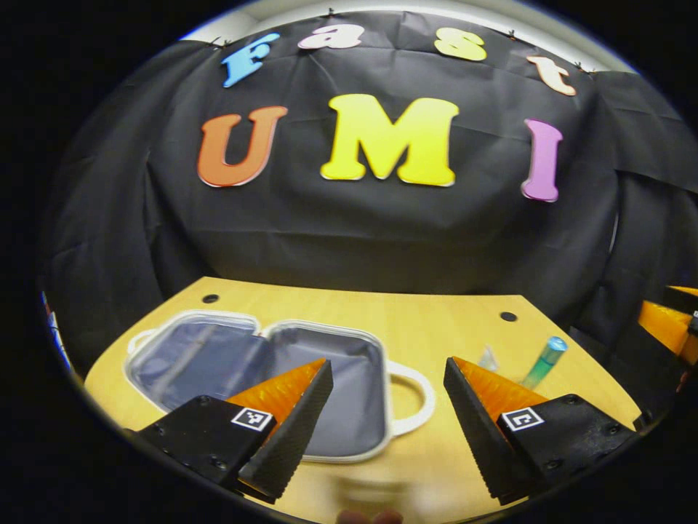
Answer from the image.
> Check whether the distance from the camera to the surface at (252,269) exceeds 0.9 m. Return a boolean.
False
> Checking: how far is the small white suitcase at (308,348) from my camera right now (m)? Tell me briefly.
Depth: 0.38 m.
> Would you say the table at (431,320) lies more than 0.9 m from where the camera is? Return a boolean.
False
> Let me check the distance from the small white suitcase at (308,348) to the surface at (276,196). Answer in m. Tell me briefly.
roughly 0.44 m
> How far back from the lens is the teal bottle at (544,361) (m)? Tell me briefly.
Estimated at 0.22 m.
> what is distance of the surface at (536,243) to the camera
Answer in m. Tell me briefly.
Maybe 0.51 m.
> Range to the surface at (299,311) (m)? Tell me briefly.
Close to 0.54 m.
